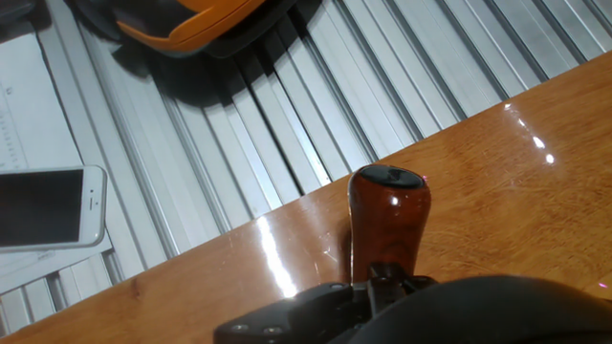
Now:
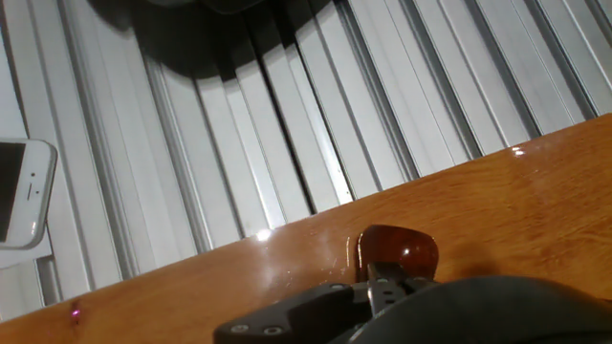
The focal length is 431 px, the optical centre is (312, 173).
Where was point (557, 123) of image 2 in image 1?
[478, 107]
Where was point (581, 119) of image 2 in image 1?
[498, 102]
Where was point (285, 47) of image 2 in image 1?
[267, 75]
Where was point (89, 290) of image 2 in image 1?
[143, 269]
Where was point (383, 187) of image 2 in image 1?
[353, 170]
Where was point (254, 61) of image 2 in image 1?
[245, 89]
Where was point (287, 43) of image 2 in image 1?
[268, 72]
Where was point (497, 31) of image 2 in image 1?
[426, 44]
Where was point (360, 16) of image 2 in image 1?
[320, 46]
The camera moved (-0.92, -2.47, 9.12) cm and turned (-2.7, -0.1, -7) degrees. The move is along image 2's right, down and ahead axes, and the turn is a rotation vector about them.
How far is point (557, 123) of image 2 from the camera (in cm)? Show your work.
Match in image 1: (478, 107)
Lens distortion: small
Corrected for the turn = (478, 107) rotated by (2.7, 0.1, 7) degrees = (488, 107)
Disparity in x = 488 − 557 = -69 px
Pixels from centre = 488 − 312 = 176 px
Depth = (focal length × move right − pixels from centre × move ahead) ÷ disparity = (431 × (-0.92) − 176 × 9.12) ÷ (-69) = (-396.52 − 1605.12) ÷ (-69) = -2001.64 ÷ (-69) = 29.0 cm
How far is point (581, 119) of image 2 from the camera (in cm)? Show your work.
Match in image 1: (498, 102)
Lens distortion: small
Corrected for the turn = (498, 102) rotated by (2.7, 0.1, 7) degrees = (509, 104)
Disparity in x = 509 − 581 = -72 px
Pixels from centre = 509 − 312 = 197 px
Depth = (focal length × move right − pixels from centre × move ahead) ÷ disparity = (431 × (-0.92) − 197 × 9.12) ÷ (-72) = (-396.52 − 1796.64) ÷ (-72) = -2193.16 ÷ (-72) = 30.5 cm
